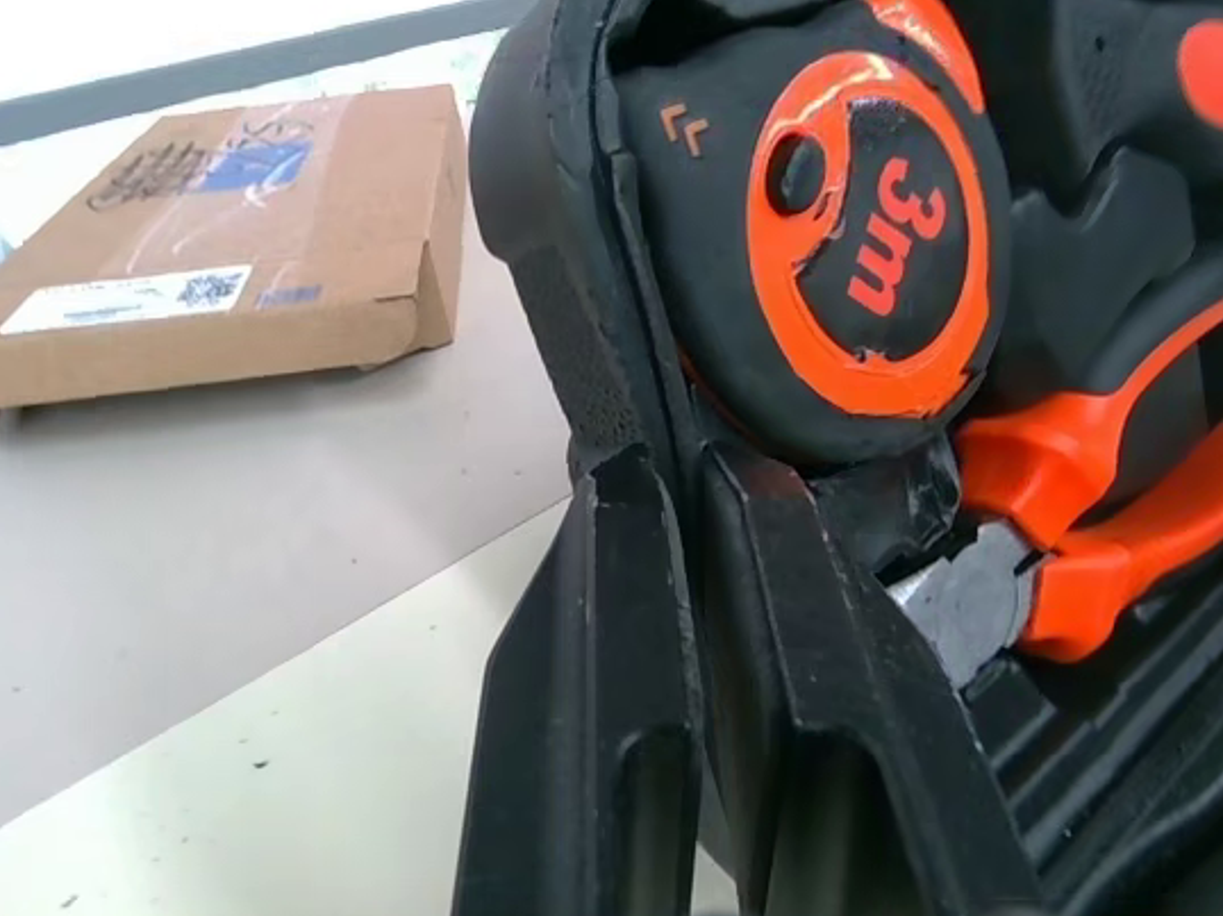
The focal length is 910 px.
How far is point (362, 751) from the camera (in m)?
0.171
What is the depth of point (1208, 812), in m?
0.129
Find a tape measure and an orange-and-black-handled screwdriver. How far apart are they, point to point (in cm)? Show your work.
Tape measure: pixel (824, 187), depth ≈ 10.3 cm
Orange-and-black-handled screwdriver: pixel (1092, 69), depth ≈ 12.8 cm
Gap across the image ≈ 5.1 cm
Depth gap = 12.8 − 10.3 = 2.5 cm
Distance = √(gap across the image² + depth gap²) = √(5.1² + 2.5²) = 5.7 cm
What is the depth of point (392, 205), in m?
0.273
